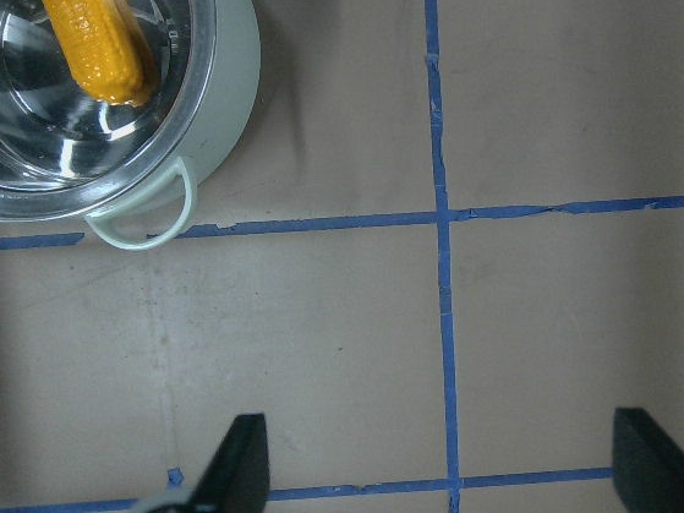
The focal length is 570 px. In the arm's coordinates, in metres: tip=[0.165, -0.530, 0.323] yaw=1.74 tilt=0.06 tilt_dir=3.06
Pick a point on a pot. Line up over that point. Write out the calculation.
Pot: pixel (228, 85)
Going straight down, the gripper lands at: (404, 274)
Error right in the image: about -0.113 m
Error up in the image: about 0.139 m
Image right, in the arm's axes = (cos(yaw), sin(yaw)) = (cos(1.74), sin(1.74)) = (-0.168, 0.986)
Image up, in the arm's axes = (-sin(yaw), cos(yaw)) = (-0.986, -0.168)
Move = error right * image right + error up * image up = -0.113 * (-0.168, 0.986) + 0.139 * (-0.986, -0.168) = (-0.118, -0.135) m
Target = tip + move = (0.165, -0.530) + (-0.118, -0.135) = (0.047, -0.665) m
Length of the move = sqrt((-0.118)^2 + (-0.135)^2) = 0.179 m
Lined up already (within 0.02 m)? 0.179 >= 0.02, so no
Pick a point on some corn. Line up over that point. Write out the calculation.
Corn: pixel (92, 17)
Going straight down, the gripper lands at: (404, 274)
Error right in the image: about -0.206 m
Error up in the image: about 0.187 m
Image right, in the arm's axes = (cos(yaw), sin(yaw)) = (cos(1.74), sin(1.74)) = (-0.168, 0.986)
Image up, in the arm's axes = (-sin(yaw), cos(yaw)) = (-0.986, -0.168)
Move = error right * image right + error up * image up = -0.206 * (-0.168, 0.986) + 0.187 * (-0.986, -0.168) = (-0.150, -0.235) m
Target = tip + move = (0.165, -0.530) + (-0.150, -0.235) = (0.015, -0.765) m
Length of the move = sqrt((-0.150)^2 + (-0.235)^2) = 0.279 m
Lined up already (within 0.02 m)? 0.279 >= 0.02, so no
